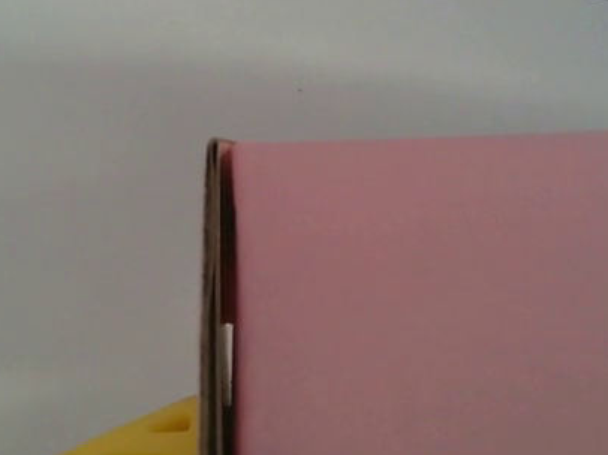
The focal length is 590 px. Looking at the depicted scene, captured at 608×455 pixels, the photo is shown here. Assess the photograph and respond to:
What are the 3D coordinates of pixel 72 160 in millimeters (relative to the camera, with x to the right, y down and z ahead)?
(-118, -34, 288)

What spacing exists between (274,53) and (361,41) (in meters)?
0.081

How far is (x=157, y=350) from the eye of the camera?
10.46 inches

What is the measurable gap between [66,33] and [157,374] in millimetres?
201

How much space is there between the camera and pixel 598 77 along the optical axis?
56.8 cm

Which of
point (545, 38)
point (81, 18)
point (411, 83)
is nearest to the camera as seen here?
point (81, 18)

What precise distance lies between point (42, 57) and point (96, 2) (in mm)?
59

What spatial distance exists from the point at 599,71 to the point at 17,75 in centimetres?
51.4

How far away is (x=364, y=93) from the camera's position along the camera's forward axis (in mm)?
413

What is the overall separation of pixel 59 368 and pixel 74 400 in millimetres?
15

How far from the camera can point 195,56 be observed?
1.175 ft

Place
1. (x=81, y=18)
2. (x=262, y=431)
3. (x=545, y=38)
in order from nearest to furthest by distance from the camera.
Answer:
(x=262, y=431)
(x=81, y=18)
(x=545, y=38)

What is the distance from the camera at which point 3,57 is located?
29.6 cm

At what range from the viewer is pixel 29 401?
231mm

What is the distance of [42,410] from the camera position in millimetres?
232

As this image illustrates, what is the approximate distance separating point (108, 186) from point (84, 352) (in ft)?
0.284

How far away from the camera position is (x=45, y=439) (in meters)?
0.228

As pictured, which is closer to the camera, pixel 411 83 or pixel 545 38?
pixel 411 83

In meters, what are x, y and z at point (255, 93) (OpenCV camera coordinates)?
(-0.031, -0.084, 0.366)

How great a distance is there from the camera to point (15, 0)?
1.037 ft

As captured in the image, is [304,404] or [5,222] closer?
[304,404]

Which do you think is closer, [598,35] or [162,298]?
[162,298]

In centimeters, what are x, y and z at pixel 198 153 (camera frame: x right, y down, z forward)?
(-6.0, -4.2, 32.6)
